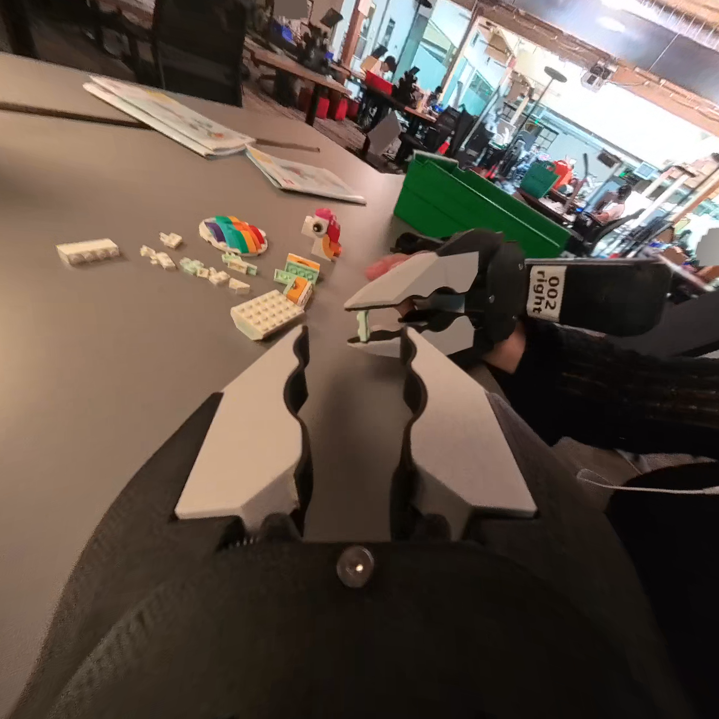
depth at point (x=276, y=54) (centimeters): 242.3
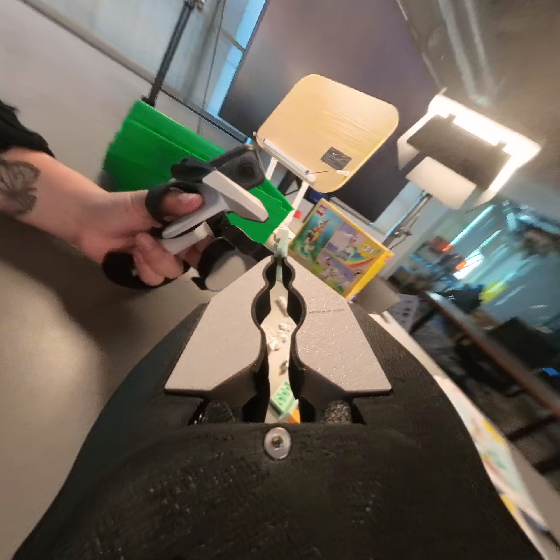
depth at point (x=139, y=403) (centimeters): 6.2
